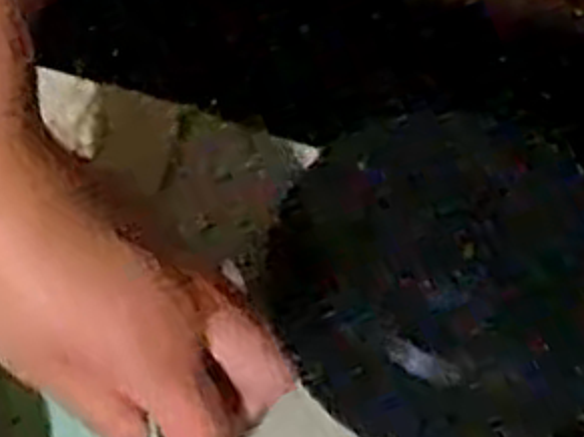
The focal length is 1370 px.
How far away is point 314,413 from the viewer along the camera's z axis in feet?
1.687

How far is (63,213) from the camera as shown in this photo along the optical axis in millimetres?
404

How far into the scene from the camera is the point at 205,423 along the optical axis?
0.437m

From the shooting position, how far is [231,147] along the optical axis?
566 millimetres

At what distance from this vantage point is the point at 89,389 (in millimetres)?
431

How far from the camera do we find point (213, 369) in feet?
1.453

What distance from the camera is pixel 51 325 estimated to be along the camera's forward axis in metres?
0.414

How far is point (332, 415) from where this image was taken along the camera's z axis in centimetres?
51.4

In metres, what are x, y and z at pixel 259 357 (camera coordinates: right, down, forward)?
(-0.011, 0.045, 0.447)

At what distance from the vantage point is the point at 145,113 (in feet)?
1.876
